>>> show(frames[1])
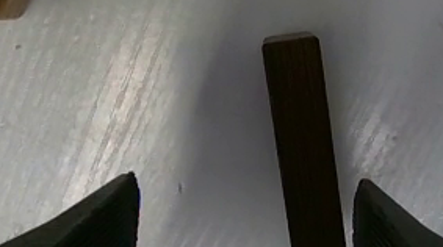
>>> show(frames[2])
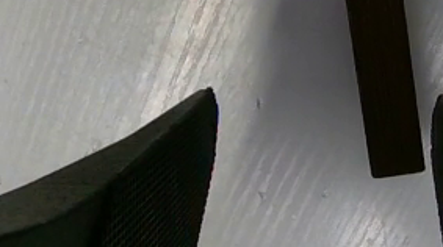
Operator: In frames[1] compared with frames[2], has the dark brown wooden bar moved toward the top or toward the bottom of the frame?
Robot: toward the bottom
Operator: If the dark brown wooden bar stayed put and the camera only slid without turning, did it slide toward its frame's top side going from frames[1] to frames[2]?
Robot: no
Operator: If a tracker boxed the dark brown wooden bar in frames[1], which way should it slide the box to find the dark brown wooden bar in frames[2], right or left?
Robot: right
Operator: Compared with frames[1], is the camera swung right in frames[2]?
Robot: no
